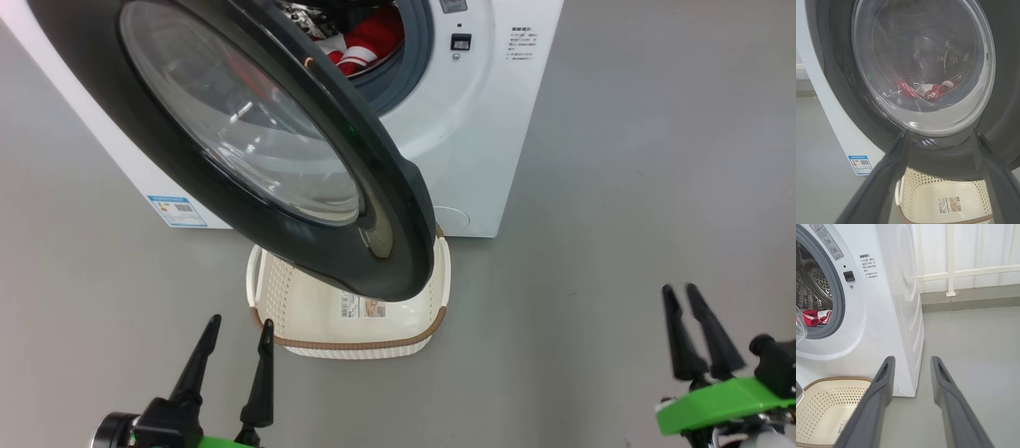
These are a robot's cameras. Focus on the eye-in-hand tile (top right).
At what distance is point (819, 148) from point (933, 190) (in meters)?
0.590

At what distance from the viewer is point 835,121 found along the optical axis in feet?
1.608

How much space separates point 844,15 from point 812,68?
0.517 ft

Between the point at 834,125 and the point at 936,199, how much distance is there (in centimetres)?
39.8

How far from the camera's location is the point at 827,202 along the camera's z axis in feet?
1.912

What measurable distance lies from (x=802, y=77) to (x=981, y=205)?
1.393m

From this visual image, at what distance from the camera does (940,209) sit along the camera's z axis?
47.4 cm

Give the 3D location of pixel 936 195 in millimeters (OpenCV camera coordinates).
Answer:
(96, 286, 516)

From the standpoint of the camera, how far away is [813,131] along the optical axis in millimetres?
929

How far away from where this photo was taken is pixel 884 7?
12.81 inches

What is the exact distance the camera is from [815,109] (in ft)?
3.604

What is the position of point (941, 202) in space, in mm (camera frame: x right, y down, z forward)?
(108, 297, 492)

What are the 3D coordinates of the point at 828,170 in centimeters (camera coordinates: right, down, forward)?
(-32.3, 24.1, 70.1)

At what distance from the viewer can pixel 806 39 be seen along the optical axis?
35.9 cm

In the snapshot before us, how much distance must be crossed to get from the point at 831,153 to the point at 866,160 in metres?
0.287

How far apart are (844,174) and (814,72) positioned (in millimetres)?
437

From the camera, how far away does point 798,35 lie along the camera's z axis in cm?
35.6

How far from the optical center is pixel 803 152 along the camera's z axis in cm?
81.6
